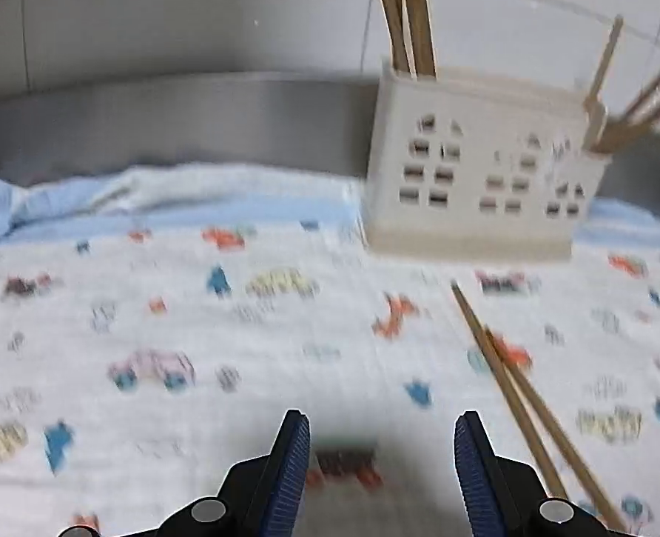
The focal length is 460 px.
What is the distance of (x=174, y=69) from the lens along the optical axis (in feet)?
1.241

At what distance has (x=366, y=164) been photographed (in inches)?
16.74

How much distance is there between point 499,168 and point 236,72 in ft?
0.772

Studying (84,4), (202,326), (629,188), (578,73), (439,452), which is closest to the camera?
(439,452)

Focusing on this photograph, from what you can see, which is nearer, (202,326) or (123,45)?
(202,326)

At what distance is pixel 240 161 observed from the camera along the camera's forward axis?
0.410 m

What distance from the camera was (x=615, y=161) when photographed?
17.77 inches

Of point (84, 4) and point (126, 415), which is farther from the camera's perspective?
point (84, 4)

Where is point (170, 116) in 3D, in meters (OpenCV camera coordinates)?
(-0.144, -0.137, 0.376)

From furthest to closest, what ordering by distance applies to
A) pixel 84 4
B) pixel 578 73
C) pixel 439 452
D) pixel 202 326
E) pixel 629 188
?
pixel 629 188 → pixel 578 73 → pixel 84 4 → pixel 202 326 → pixel 439 452

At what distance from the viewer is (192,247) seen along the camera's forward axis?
0.350m

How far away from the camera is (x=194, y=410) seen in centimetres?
23.2

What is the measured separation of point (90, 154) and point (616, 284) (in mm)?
504

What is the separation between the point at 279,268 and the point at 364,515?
193mm

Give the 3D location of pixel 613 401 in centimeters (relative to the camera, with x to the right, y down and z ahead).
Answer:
(18.4, 8.4, 24.7)

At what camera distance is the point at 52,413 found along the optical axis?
0.714 feet

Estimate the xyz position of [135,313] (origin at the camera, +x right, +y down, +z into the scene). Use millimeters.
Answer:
(-132, 28, 288)

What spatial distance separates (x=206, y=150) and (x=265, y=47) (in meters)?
0.108

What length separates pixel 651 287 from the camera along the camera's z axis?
358 mm

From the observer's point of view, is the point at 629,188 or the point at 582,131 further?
the point at 629,188

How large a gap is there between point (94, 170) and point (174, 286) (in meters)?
0.179

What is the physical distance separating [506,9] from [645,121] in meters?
0.179

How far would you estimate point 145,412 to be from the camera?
0.227 metres
